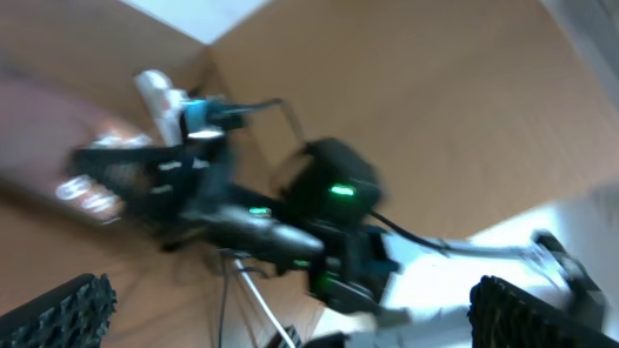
**What distance separates pixel x=192, y=246 from the camera? No need to be exact. Don't use digits.**
Fifty-eight centimetres.

**Give me the range from the camera to pixel x=518, y=302. No need to be exact. Don't use digits.**
Eight centimetres.

**how far pixel x=378, y=132 from pixel x=444, y=129
No need to be exact. Don't use digits.**
Sixteen centimetres.

**Pixel x=437, y=114: more than 49 centimetres from the lens or not?**
Yep.

**What's the distance between pixel x=518, y=302 and pixel x=192, y=246? No need to be exact. Don't use digits.**
Fifty-five centimetres.

